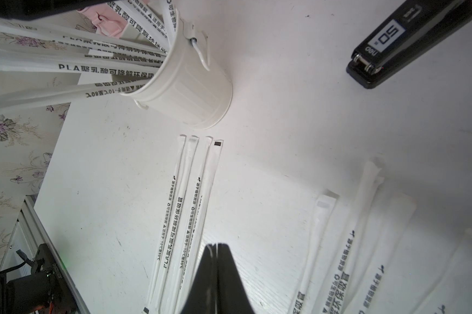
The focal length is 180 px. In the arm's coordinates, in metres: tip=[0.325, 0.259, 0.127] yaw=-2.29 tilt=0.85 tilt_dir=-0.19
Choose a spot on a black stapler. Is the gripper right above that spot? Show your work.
Black stapler: pixel (407, 36)
Spot straight below the gripper: (269, 225)
Error right in the picture ~ 0.120 m
Error up in the picture ~ 0.138 m
Picture right, in the arm's axes = (cos(yaw), sin(yaw)) = (cos(-2.29), sin(-2.29)) = (-0.659, -0.752)
Picture up, in the arm's axes = (-sin(yaw), cos(yaw)) = (0.752, -0.659)
Move = error right * picture right + error up * picture up = 0.120 * (-0.659, -0.752) + 0.138 * (0.752, -0.659) = (0.025, -0.181) m
Target = tip + move = (0.325, 0.259) + (0.025, -0.181) = (0.350, 0.078) m
Distance to move = sqrt(0.025**2 + (-0.181)**2) = 0.183 m
Lined up (within 0.02 m)? 0.183 >= 0.02, so no
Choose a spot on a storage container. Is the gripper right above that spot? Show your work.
Storage container: pixel (190, 95)
Spot straight below the gripper: (269, 225)
Error right in the picture ~ -0.058 m
Error up in the picture ~ 0.124 m
Picture right, in the arm's axes = (cos(yaw), sin(yaw)) = (cos(-2.29), sin(-2.29)) = (-0.659, -0.752)
Picture up, in the arm's axes = (-sin(yaw), cos(yaw)) = (0.752, -0.659)
Move = error right * picture right + error up * picture up = -0.058 * (-0.659, -0.752) + 0.124 * (0.752, -0.659) = (0.131, -0.038) m
Target = tip + move = (0.325, 0.259) + (0.131, -0.038) = (0.456, 0.221) m
Distance to move = sqrt(0.131**2 + (-0.038)**2) = 0.136 m
Lined up (within 0.02 m)? 0.136 >= 0.02, so no
